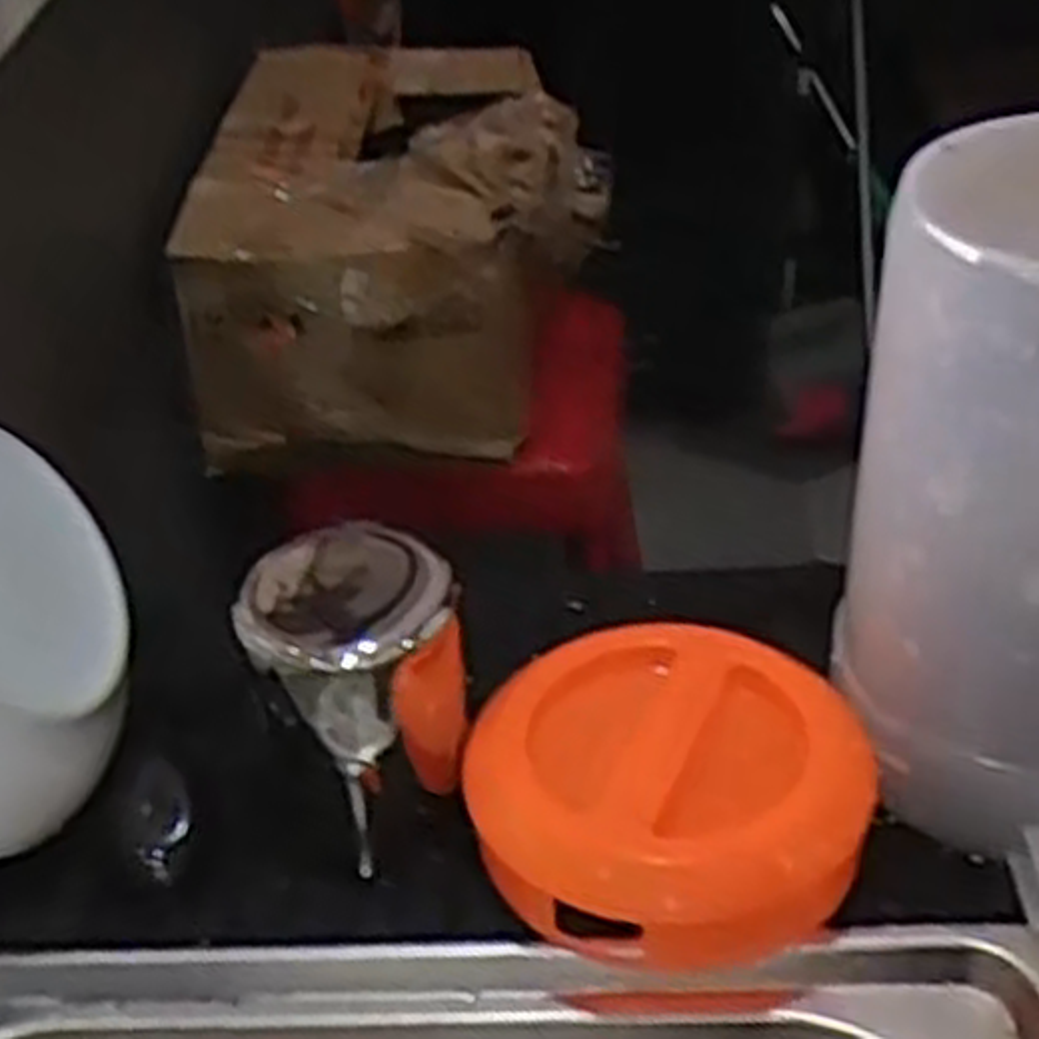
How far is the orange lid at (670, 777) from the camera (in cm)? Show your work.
Edges: (460, 791), (878, 791)
Actual size ≈ 16.3 cm
Apparent size = 878 - 460 = 418 px
Focal length ≈ 1540 px
Distance = focal length × actual size / apparent size = 1540 × 16.3 / 418 = 60.1 cm
